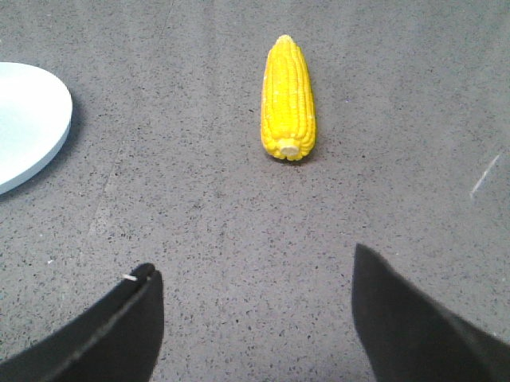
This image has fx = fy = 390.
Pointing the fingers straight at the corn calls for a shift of 2.9 centimeters right and 1.5 centimeters up.
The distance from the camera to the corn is 36.5 centimeters.
